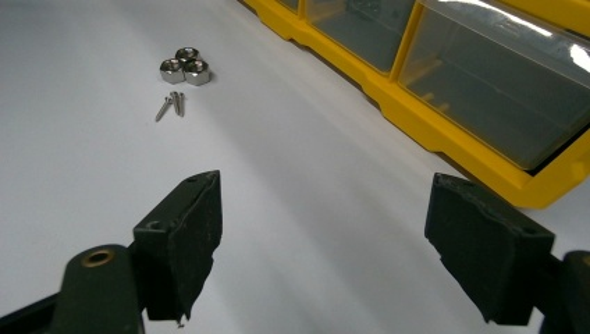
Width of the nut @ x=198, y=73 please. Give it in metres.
0.020m.
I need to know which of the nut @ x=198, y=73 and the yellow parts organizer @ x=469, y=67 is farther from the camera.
The nut.
